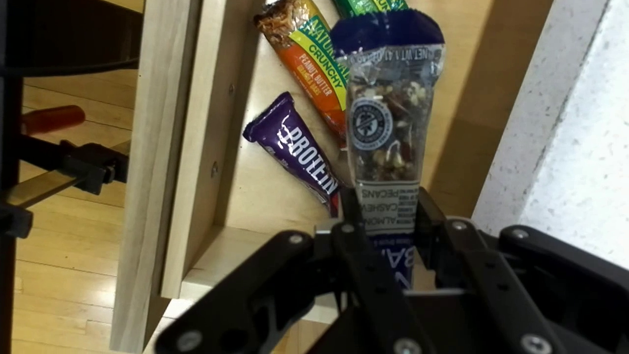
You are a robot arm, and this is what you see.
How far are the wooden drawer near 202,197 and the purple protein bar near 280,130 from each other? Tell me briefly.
Just about 79 millimetres.
